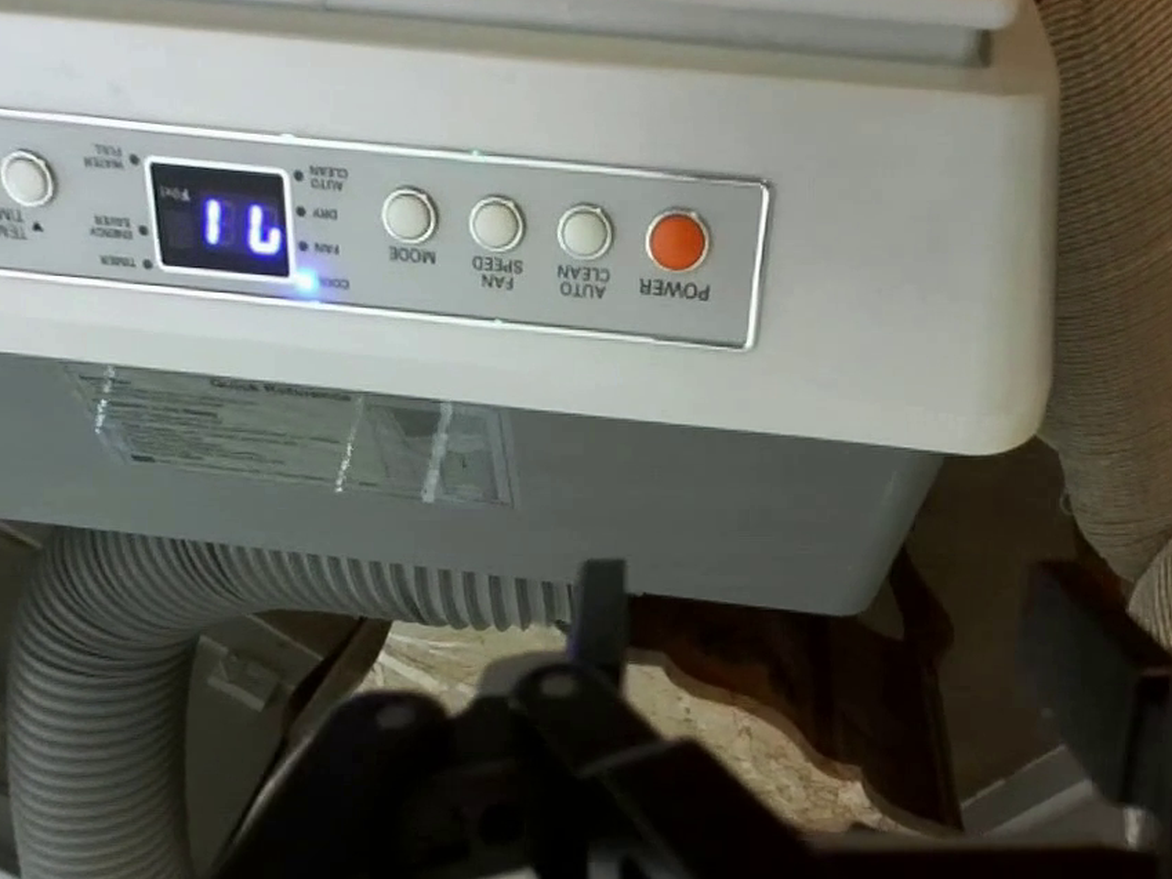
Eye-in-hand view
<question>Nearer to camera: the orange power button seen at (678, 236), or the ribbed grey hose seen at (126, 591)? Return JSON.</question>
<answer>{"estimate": "orange power button"}</answer>
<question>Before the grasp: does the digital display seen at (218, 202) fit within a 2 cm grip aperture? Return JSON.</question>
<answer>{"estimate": false}</answer>
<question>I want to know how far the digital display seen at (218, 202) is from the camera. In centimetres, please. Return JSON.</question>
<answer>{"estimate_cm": 29.4}</answer>
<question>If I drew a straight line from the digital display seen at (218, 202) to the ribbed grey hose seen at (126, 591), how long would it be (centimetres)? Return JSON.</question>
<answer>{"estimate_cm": 48.4}</answer>
